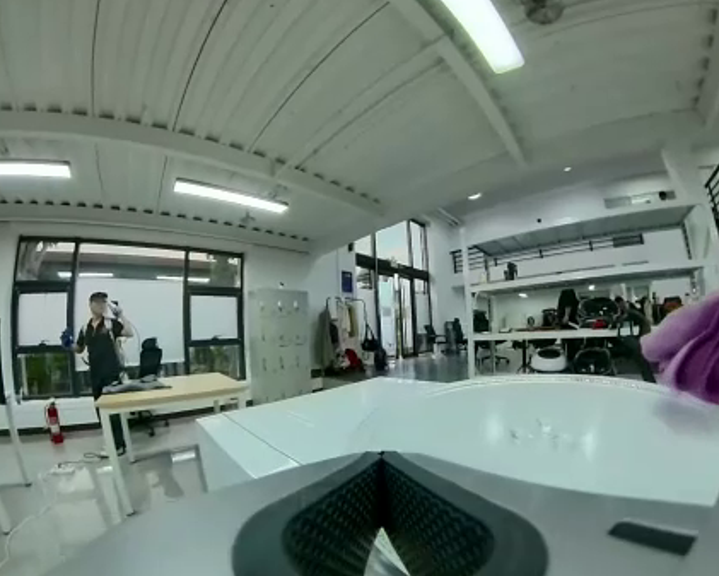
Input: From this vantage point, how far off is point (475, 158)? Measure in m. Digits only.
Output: 2.59
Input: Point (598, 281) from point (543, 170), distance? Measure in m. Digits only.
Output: 1.31
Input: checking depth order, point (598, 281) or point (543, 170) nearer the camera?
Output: point (598, 281)
